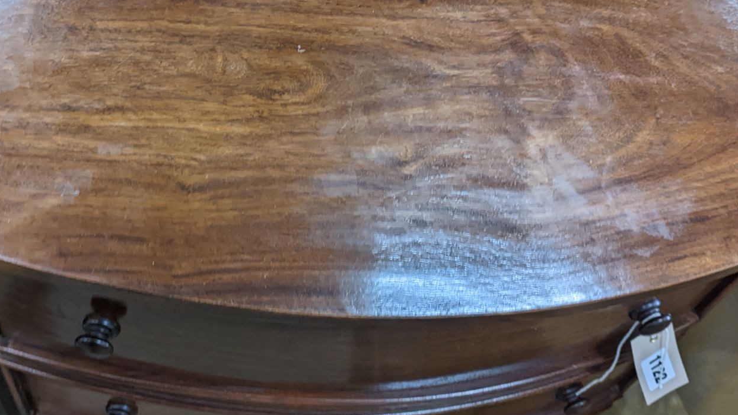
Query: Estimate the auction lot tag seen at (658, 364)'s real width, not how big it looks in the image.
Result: Roughly 3.9 cm
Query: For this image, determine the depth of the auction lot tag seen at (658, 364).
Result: Roughly 82.0 cm
